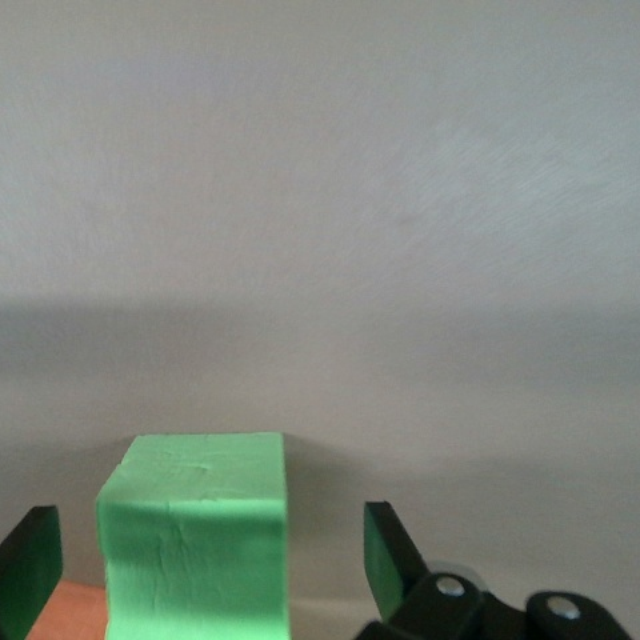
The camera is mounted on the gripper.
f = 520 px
With x increasing toward the image's left edge, which of the orange block located at (75, 614) or the green block located at (190, 506) has the larger x? The orange block.
When the orange block located at (75, 614) and the green block located at (190, 506) are slid together sideways, which edge of the orange block located at (75, 614) makes contact, right or left? Right.
